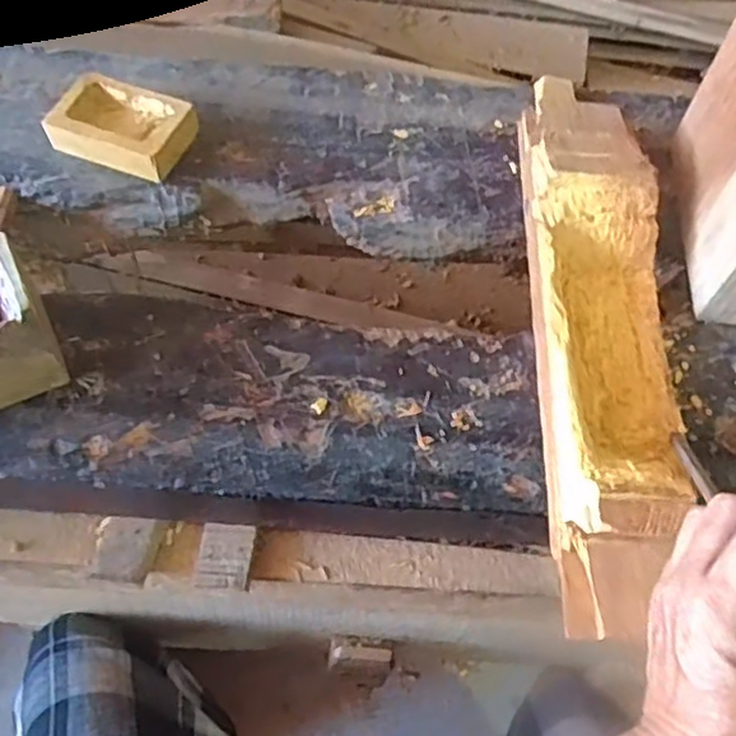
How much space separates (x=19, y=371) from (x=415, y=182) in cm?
32.0

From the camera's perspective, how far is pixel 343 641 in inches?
23.59

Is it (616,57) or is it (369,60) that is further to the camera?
(616,57)

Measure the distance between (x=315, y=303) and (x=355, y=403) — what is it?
1.814 feet

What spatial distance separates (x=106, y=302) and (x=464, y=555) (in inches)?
11.65

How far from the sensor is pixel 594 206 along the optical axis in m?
0.529

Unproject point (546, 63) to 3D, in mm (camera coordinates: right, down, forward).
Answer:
(321, -547, 1317)

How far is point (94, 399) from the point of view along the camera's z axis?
466 mm

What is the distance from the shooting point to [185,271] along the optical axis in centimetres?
97.2

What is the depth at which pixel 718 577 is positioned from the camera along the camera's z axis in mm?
294

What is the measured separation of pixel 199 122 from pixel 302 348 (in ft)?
0.729

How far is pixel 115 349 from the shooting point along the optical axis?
1.581ft

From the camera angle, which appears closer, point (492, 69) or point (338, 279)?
point (338, 279)

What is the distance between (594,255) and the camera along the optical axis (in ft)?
1.738

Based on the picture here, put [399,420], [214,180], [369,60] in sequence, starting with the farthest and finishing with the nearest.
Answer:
[369,60] → [214,180] → [399,420]

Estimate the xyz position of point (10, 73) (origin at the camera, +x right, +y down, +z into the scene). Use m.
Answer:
(-0.301, -0.248, 0.619)

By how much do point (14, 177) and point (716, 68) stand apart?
53.3cm

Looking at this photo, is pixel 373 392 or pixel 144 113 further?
pixel 144 113

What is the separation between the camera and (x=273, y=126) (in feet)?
1.974

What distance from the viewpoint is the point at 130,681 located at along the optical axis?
53.0 cm

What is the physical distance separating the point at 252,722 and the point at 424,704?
0.232 meters

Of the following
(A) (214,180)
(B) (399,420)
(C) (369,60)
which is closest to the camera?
(B) (399,420)

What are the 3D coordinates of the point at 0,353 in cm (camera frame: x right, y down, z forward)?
(-21.0, -0.8, 42.0)
